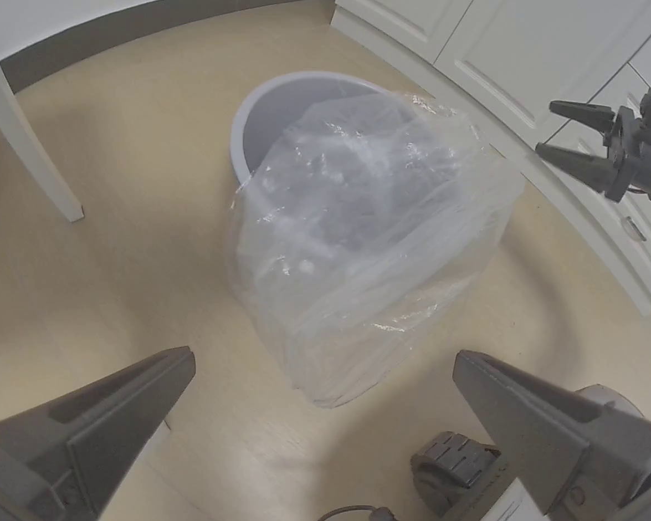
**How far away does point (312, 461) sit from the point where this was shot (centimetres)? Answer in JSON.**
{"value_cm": 35.0}

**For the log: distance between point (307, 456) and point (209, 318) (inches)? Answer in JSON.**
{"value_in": 8.9}

